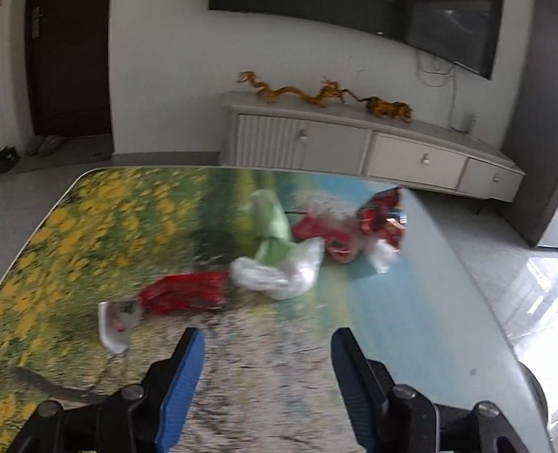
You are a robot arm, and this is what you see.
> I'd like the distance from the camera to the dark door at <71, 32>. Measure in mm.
Approximately 1382 mm.
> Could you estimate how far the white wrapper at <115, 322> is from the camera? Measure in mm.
217 mm from the camera.
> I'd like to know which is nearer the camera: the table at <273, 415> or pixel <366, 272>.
The table at <273, 415> is closer.
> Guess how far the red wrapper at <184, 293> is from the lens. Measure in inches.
Around 9 in.
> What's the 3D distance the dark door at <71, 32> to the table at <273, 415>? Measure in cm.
238 cm
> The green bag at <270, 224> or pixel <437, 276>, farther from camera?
Farther: pixel <437, 276>
